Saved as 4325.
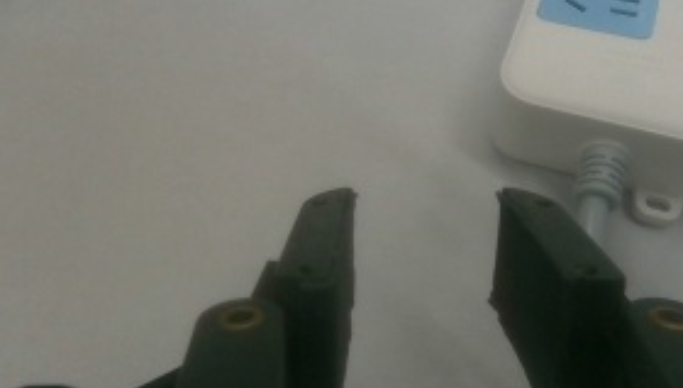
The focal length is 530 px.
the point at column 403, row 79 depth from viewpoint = 19.1 centimetres
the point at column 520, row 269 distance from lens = 8.4 centimetres
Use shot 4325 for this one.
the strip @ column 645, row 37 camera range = 14.8 centimetres
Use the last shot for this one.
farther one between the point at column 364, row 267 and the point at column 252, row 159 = the point at column 252, row 159
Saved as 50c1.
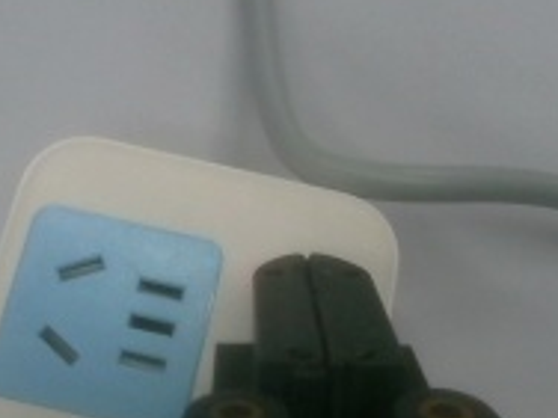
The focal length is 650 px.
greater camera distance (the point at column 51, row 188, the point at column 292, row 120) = the point at column 292, row 120
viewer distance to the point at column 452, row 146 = 16.3 centimetres
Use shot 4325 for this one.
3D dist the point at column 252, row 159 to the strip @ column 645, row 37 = 12.7 centimetres
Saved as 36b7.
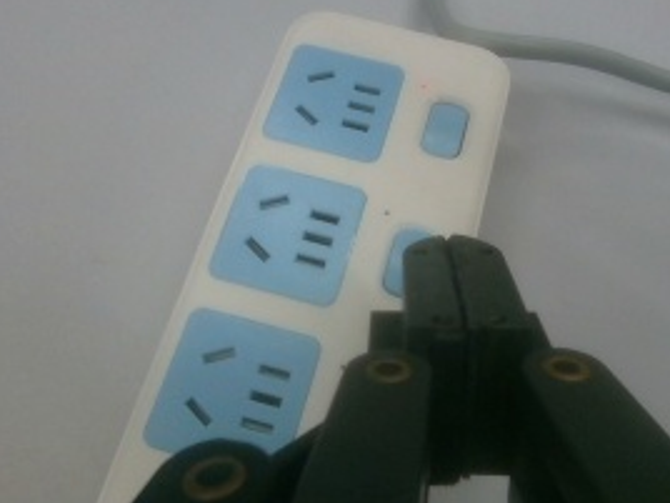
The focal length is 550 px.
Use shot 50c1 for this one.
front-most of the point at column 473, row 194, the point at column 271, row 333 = the point at column 271, row 333
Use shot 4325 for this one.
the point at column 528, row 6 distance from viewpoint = 16.1 centimetres
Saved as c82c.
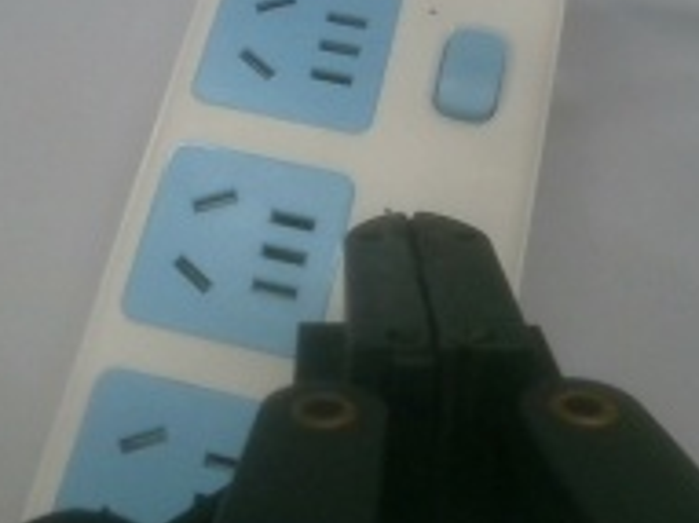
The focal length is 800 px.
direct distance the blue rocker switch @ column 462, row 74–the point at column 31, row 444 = 11.1 centimetres
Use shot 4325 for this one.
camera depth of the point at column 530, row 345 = 8.0 centimetres
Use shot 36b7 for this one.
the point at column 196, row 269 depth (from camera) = 14.6 centimetres
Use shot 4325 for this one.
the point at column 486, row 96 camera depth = 18.2 centimetres
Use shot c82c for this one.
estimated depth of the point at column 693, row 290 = 16.9 centimetres
